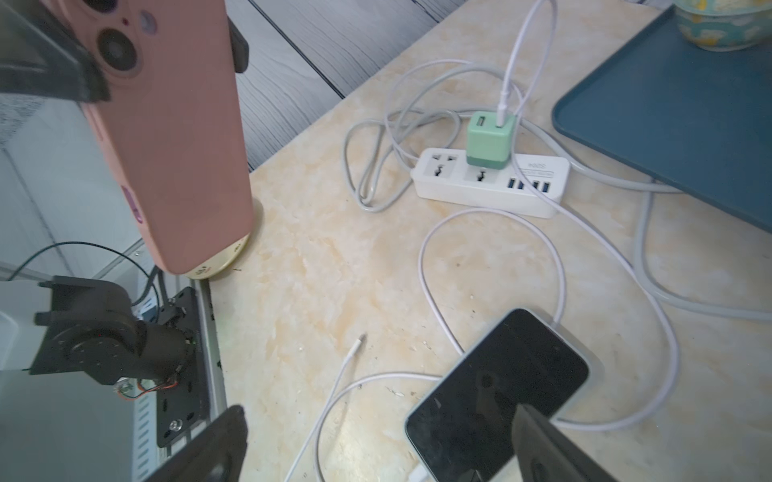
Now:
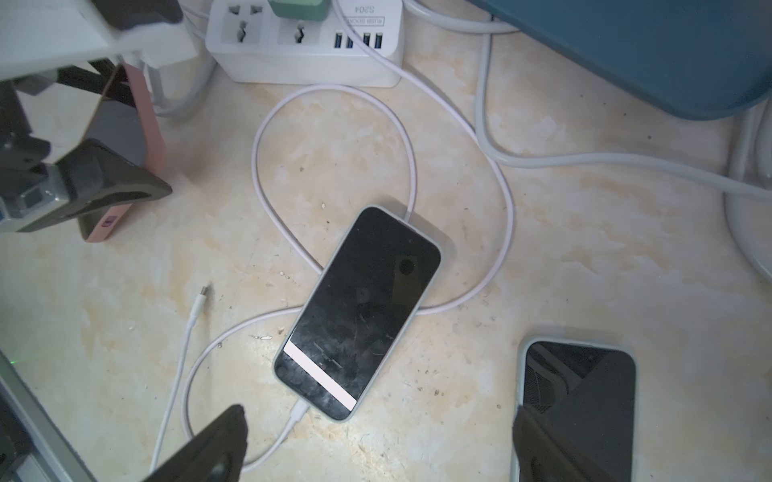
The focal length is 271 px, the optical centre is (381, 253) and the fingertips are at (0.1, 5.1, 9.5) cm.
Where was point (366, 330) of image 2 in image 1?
[499, 419]
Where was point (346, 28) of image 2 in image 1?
[520, 176]
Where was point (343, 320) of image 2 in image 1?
[476, 402]
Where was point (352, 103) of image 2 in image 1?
[510, 224]
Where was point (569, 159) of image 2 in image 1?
[755, 315]
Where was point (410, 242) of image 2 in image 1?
[556, 349]
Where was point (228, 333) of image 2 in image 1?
[369, 379]
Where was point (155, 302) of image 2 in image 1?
[322, 335]
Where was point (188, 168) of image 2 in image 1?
[371, 247]
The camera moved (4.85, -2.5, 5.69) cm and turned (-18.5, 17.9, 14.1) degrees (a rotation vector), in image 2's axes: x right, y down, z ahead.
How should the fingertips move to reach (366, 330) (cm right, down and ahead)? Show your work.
Same point in image 1: (499, 419)
Lens distortion: small
Corrected for the turn = (499, 419) rotated by (18.5, -17.9, -14.1) degrees = (420, 290)
Shift in x = 420 - 366 = 54 px
Pixels from centre = 420 - 381 = 39 px
Depth = (focal length * move right - pixels from centre * move ahead) / shift = (271 * 4.85 - 39 * 5.69) / 54 = (1314.35 - 221.91) / 54 = 1092.44 / 54 = 20.2 cm
Right of the camera ≈ -1.1 cm
Down from the camera ≈ 5.3 cm
Offset = (right, down, depth) - fingertips = (-1.1, 5.3, 20.2) - (0.1, 5.1, 9.5) = (-1.2, 0.2, 10.7) cm
Between the fingers? no
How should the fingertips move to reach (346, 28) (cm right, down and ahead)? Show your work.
Same point in image 1: (520, 176)
Lens distortion: small
Corrected for the turn = (520, 176) rotated by (18.5, -17.9, -14.1) degrees = (405, 57)
Shift in x = 405 - 346 = 59 px
Pixels from centre = 405 - 381 = 24 px
Depth = (focal length * move right - pixels from centre * move ahead) / shift = (271 * 4.85 - 24 * 5.69) / 59 = (1314.35 - 136.56) / 59 = 1177.79 / 59 = 20.0 cm
Right of the camera ≈ -2.6 cm
Down from the camera ≈ -15.6 cm
Offset = (right, down, depth) - fingertips = (-2.6, -15.6, 20.0) - (0.1, 5.1, 9.5) = (-2.7, -20.7, 10.5) cm
Between the fingers? no
